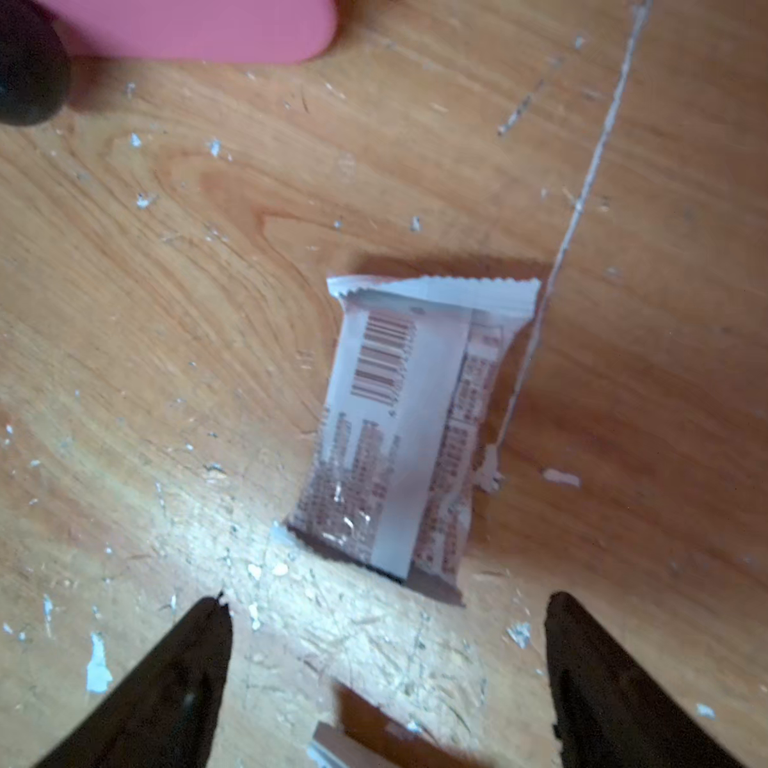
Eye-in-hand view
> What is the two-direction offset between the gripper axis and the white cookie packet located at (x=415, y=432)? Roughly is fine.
It's 1cm right and 2cm up.
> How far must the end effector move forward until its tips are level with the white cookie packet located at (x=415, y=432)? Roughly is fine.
Something like 4cm.
